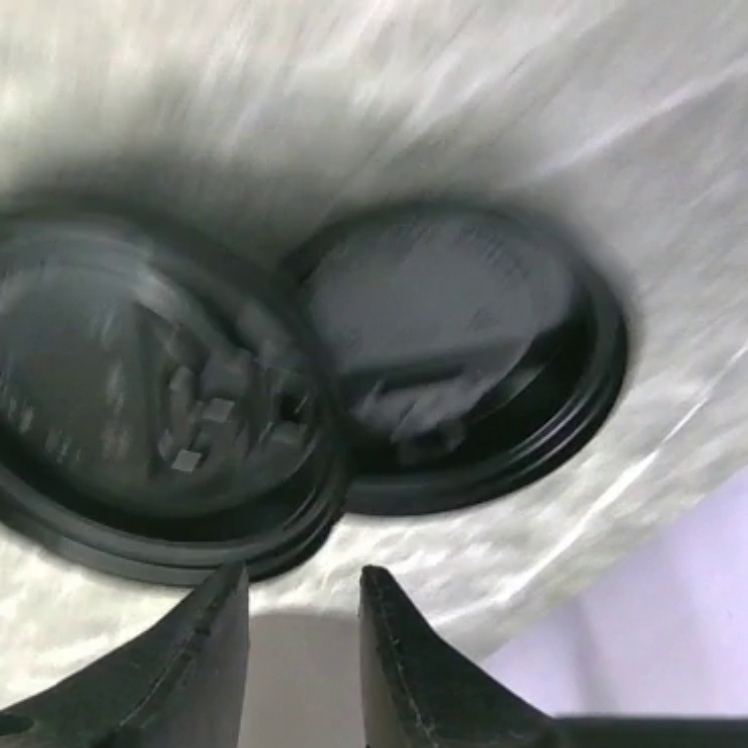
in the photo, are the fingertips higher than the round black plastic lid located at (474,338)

no

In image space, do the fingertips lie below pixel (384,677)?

no

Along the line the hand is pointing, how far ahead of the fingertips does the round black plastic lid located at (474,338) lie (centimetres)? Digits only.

6.0

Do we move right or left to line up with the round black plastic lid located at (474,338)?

right

